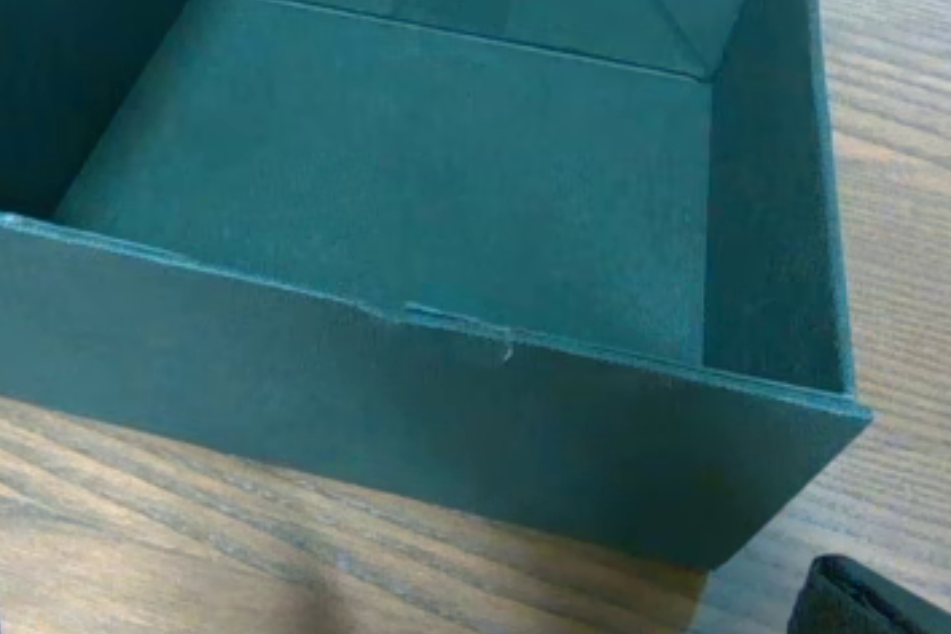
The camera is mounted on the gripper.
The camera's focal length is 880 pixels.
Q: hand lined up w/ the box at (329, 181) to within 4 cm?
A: Yes.
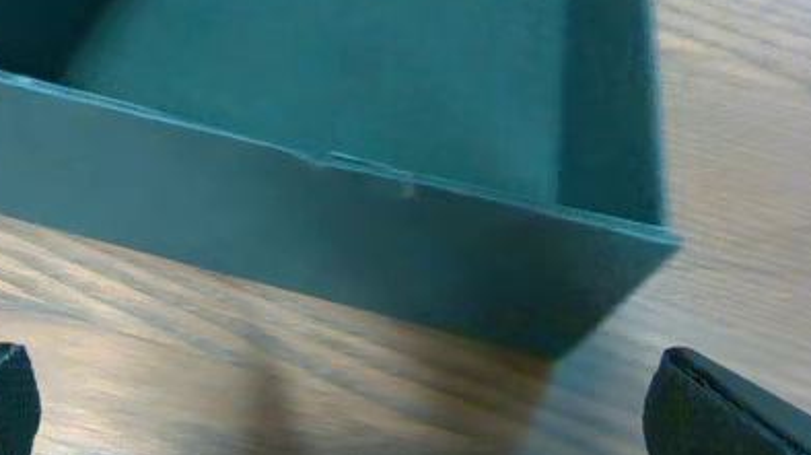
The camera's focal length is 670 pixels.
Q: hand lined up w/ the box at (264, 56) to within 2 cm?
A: No.
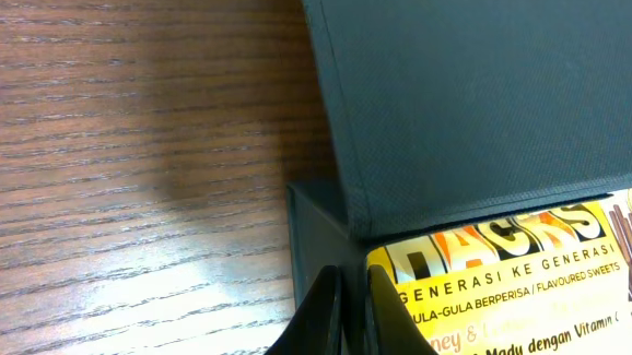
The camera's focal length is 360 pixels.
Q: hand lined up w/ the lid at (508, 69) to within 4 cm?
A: No.
